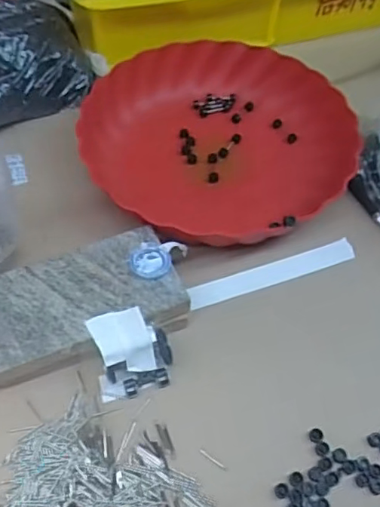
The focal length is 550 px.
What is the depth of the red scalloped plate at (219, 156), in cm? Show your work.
Edges: (77, 141), (363, 141)
Actual size ≈ 26.5 cm
Size in pixels = 363 − 77 = 286 px
Distance = focal length × actual size / size in pixels = 550 × 26.5 / 286 = 51.0 cm
